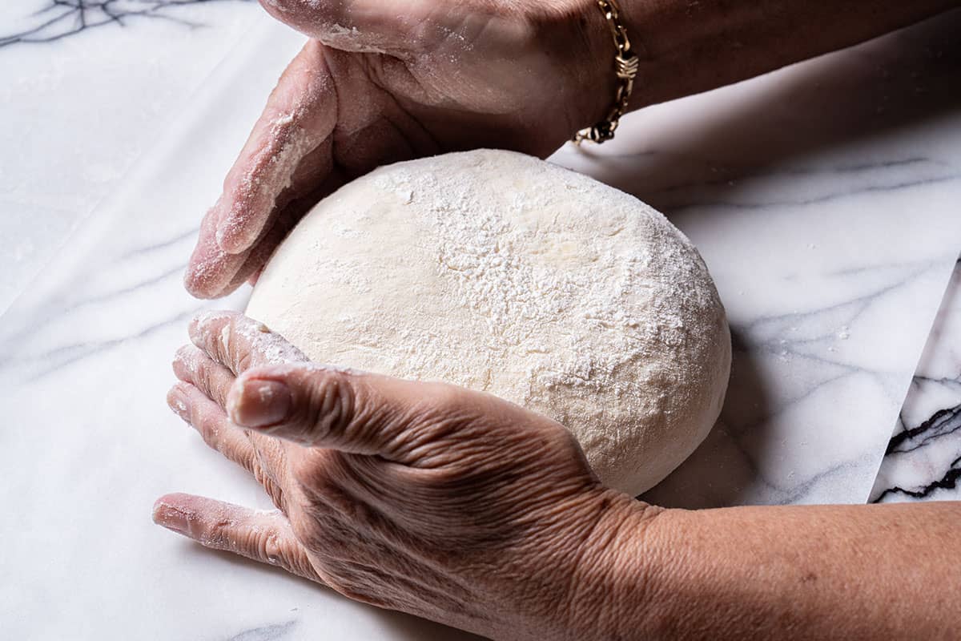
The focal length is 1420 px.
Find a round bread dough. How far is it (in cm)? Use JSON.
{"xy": [512, 300], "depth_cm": 61.8}
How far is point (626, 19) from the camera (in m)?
0.77
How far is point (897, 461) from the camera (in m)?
0.69
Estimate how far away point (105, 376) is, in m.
0.73
